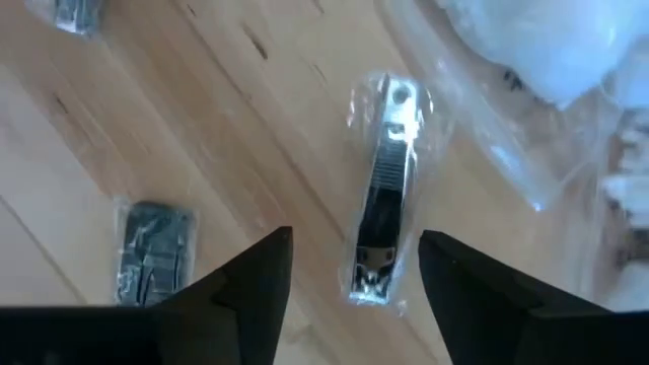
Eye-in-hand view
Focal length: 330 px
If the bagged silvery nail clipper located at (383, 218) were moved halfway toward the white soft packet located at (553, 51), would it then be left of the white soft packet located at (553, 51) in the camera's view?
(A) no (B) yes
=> (B) yes
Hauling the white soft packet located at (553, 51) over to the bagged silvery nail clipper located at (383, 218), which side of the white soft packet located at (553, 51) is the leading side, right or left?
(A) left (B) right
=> (A) left
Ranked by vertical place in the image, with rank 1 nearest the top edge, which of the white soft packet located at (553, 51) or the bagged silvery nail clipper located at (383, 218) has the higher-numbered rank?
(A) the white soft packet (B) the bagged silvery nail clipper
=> (B) the bagged silvery nail clipper
